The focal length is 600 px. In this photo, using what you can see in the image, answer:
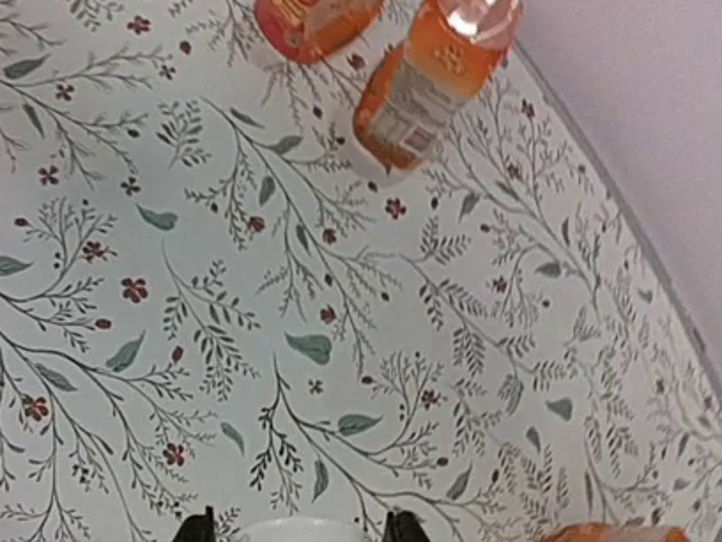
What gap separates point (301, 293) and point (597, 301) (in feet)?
0.929

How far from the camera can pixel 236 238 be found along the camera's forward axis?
1.281 feet

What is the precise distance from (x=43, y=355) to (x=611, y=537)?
1.319ft

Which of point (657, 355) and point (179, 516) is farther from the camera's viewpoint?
point (657, 355)

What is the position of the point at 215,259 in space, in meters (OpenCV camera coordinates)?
(-0.094, -0.007, 0.381)

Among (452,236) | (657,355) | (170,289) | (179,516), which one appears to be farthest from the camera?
(657,355)

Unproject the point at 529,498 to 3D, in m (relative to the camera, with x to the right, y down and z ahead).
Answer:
(0.136, 0.179, 0.444)

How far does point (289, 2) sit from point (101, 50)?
13.8cm

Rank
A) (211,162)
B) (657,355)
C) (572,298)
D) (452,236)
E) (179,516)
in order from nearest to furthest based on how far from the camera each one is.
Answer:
(179,516), (211,162), (452,236), (572,298), (657,355)

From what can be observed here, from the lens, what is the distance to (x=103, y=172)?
0.360 m

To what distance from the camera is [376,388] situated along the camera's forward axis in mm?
409

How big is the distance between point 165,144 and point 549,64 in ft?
1.290

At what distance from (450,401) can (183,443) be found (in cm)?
19.3

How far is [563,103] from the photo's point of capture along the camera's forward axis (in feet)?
1.882

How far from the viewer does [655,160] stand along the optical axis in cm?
54.1

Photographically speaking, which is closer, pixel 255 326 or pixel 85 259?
pixel 85 259

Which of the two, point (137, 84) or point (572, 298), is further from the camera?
point (572, 298)

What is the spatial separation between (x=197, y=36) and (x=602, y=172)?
1.331ft

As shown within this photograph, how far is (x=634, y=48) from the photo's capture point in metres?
0.492

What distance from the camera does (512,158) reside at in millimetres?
517

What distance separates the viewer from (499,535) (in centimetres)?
42.5

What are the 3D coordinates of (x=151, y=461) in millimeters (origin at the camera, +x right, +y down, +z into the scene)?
(-123, 115, 333)

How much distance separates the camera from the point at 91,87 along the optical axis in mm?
368
